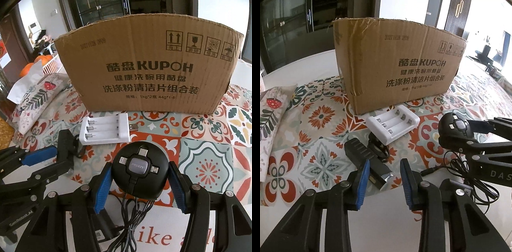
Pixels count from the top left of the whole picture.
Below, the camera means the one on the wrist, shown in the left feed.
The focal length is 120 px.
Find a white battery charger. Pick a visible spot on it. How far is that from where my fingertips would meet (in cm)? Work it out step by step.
Where the fingertips would meet: at (140, 166), depth ≈ 12.9 cm
White battery charger: at (105, 129), depth ≈ 17.3 cm
Ahead = object depth - fingertip depth = 17.3 - 12.9 = 4.4 cm
Right of the fingertips ≈ -5.2 cm
Down from the fingertips ≈ -4.3 cm
Distance = √(ahead² + right² + down²) = √(4.4² + (-5.2)² + (-4.3)²) = 8.1 cm
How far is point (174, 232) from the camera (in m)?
0.105
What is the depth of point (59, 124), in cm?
21.2
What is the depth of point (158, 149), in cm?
10.9
